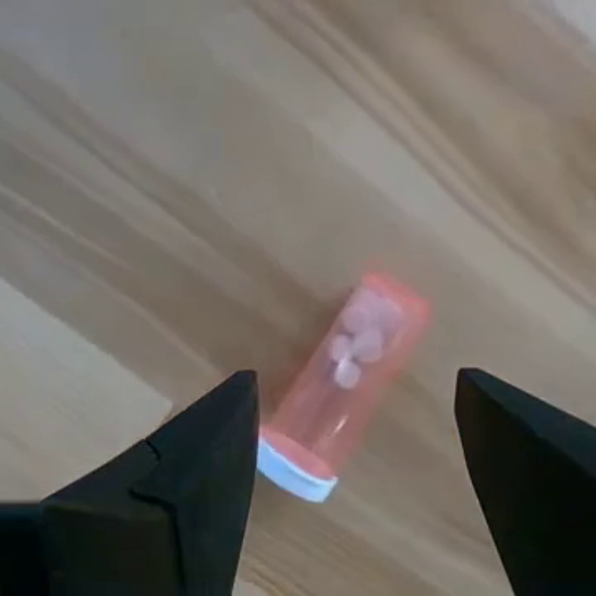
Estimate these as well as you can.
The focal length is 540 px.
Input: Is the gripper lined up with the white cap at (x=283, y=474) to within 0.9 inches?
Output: no
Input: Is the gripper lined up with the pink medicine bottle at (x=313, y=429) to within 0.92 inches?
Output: no
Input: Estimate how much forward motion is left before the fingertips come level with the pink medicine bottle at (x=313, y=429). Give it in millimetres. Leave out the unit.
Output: 45
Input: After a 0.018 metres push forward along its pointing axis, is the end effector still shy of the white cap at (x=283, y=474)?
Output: yes
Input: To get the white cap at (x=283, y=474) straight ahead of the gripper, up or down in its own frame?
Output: down
